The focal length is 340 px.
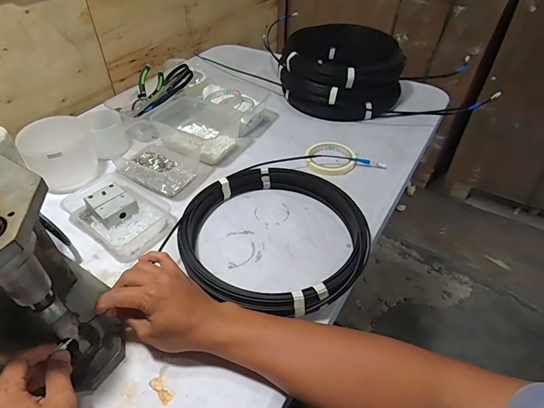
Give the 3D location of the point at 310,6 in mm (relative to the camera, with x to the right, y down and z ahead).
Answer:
(160, -842, 1462)

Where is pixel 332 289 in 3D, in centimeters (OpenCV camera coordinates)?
(7.3, 10.6, 42.7)

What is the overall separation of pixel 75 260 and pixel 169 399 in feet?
0.882

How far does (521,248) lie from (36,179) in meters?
1.642

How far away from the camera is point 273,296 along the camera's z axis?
41.4 cm

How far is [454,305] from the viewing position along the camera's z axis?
4.101 feet

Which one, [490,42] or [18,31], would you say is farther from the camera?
[490,42]

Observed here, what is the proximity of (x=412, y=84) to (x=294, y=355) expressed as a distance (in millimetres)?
804

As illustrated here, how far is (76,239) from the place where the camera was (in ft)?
1.732

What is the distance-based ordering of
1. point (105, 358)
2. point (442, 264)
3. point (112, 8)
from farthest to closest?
point (442, 264)
point (112, 8)
point (105, 358)

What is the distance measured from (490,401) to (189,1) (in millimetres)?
1313

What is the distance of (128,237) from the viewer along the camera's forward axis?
53.8cm

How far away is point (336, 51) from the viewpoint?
3.024 feet

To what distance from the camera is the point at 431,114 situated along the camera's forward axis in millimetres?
761

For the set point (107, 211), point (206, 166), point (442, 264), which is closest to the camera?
point (107, 211)

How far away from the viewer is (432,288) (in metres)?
1.322

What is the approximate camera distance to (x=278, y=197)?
608mm

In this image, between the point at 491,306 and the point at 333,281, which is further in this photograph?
the point at 491,306

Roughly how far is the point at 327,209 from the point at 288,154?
0.530 ft

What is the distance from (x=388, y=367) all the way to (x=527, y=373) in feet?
3.502

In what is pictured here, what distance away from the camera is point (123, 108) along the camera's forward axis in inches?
29.72

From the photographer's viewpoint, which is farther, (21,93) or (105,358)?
(21,93)

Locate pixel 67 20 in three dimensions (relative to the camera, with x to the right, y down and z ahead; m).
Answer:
(-0.519, -0.465, 0.807)
